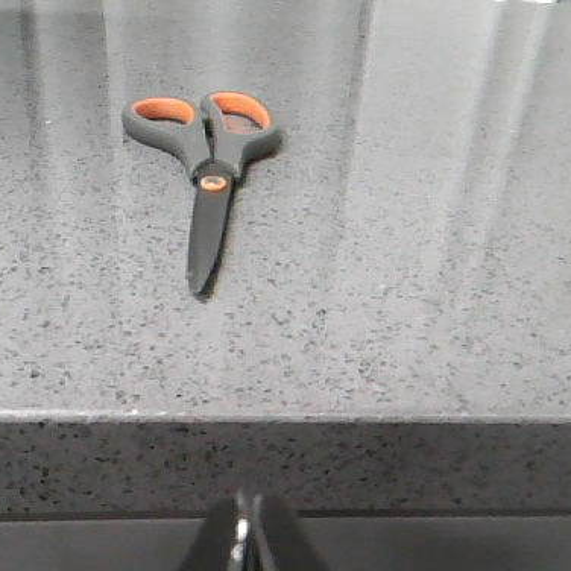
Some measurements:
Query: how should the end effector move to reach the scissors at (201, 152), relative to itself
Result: The fingertips need to go 1.9 centimetres to the left, 3.5 centimetres up and 25.7 centimetres forward.
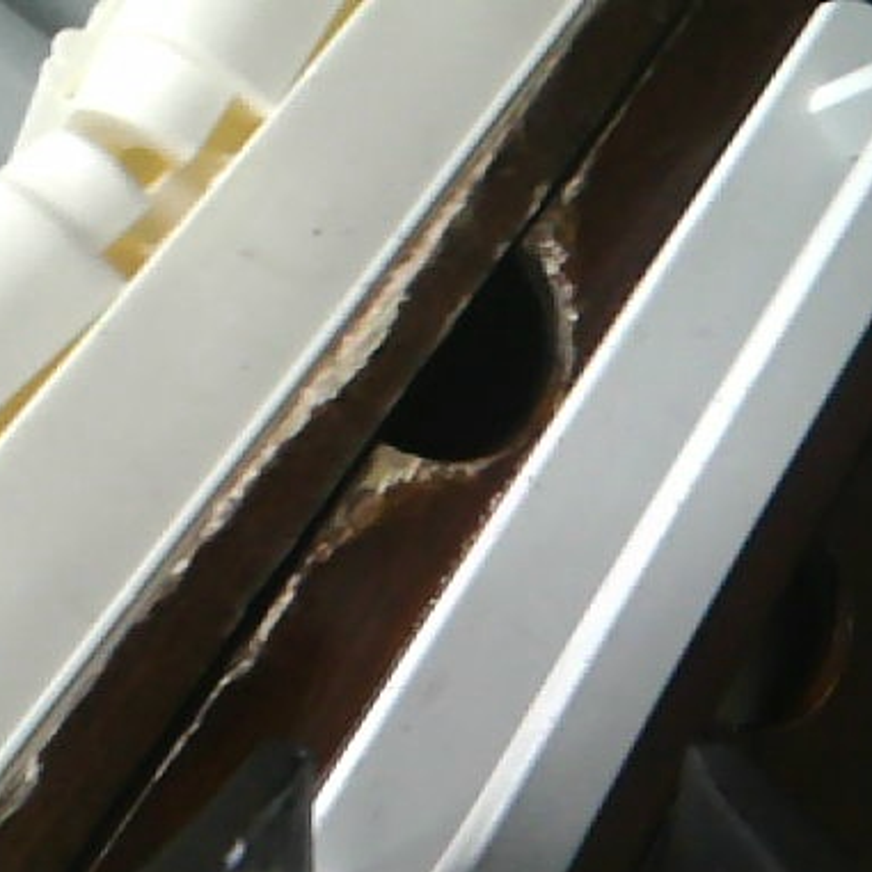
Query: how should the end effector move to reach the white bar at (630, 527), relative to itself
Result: The fingertips need to go 2.3 centimetres to the right, 0.7 centimetres up and 6.5 centimetres forward.
